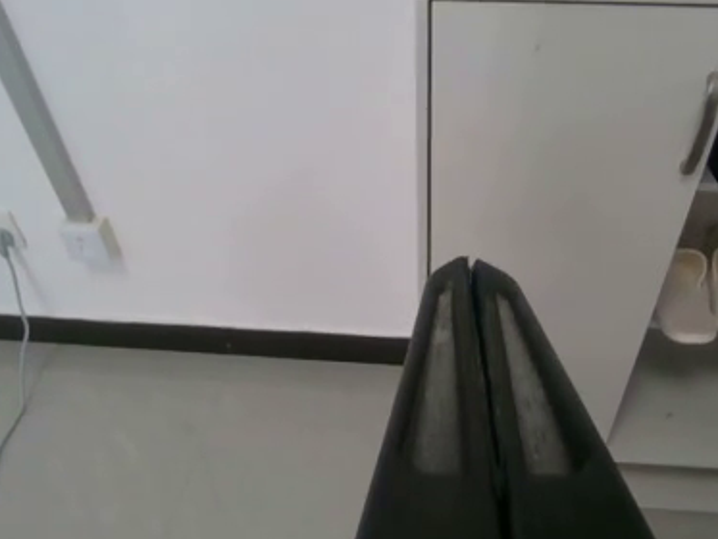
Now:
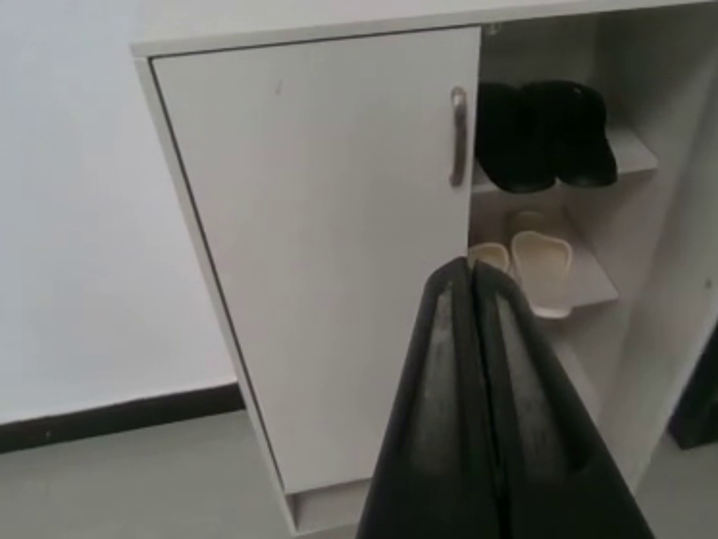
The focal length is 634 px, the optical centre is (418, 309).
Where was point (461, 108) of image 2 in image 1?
[714, 94]
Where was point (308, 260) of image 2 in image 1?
[519, 222]
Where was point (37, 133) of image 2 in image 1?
[292, 70]
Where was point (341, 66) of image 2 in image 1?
[606, 32]
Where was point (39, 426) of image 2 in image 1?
[225, 335]
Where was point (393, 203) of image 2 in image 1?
[617, 180]
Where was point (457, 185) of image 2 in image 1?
[687, 175]
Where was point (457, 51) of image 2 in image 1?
out of view
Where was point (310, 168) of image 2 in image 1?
[547, 130]
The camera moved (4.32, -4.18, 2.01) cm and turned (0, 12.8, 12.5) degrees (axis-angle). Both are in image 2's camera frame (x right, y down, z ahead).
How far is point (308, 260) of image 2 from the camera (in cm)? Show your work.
Match in image 1: (519, 222)
Lens distortion: small
With the camera's turn undone = (519, 222) rotated by (0, -12.8, -12.5) degrees = (357, 218)
Disparity in x = 357 − 308 = 49 px
Pixels from centre = 357 − 418 = -61 px
Depth = (focal length × move right − pixels from centre × move ahead) ÷ disparity = (634 × 4.32 − (-61) × 2.01) ÷ 49 = (2738.88 − (-122.61)) ÷ 49 = 2861.49 ÷ 49 = 58.4 cm
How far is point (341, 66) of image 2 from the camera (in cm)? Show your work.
Match in image 1: (606, 32)
Lens distortion: small
With the camera's turn undone = (606, 32) rotated by (0, -12.8, -12.5) degrees = (399, 22)
Disparity in x = 399 − 341 = 58 px
Pixels from centre = 399 − 418 = -19 px
Depth = (focal length × move right − pixels from centre × move ahead) ÷ disparity = (634 × 4.32 − (-19) × 2.01) ÷ 58 = (2738.88 − (-38.19)) ÷ 58 = 2777.07 ÷ 58 = 47.9 cm
